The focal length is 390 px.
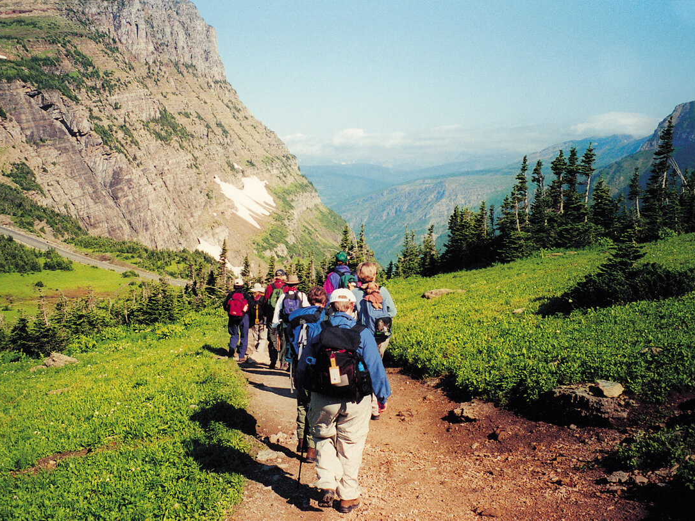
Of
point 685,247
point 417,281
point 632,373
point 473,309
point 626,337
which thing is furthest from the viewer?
point 417,281

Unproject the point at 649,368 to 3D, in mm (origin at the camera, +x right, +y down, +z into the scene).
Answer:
(6280, 2243, 8182)

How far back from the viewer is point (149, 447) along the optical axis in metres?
7.66

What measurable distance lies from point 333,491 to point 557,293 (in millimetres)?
15015

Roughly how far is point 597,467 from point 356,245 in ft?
232

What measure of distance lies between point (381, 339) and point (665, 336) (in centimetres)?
678

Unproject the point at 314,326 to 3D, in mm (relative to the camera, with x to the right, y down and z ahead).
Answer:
(-610, 1220, 7236)

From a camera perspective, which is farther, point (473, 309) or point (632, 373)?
point (473, 309)

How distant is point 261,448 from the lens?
8.32 meters

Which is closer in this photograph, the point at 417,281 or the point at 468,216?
the point at 417,281

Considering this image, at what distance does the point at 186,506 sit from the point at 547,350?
9.02 meters

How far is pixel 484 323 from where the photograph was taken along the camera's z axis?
14.6m

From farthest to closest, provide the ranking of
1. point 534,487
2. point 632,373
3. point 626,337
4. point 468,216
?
point 468,216 → point 626,337 → point 632,373 → point 534,487

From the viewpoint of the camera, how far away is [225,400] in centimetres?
1015

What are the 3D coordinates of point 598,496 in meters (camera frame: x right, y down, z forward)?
(3.74, 3.52, 5.87)

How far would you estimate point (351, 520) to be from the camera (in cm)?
595

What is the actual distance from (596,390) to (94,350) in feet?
64.9

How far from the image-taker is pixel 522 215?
54.9 metres

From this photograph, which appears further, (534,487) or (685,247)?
(685,247)

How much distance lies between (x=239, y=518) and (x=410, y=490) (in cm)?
285

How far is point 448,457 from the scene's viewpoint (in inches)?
316

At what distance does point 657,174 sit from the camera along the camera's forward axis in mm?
60347

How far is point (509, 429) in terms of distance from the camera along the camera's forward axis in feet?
27.6
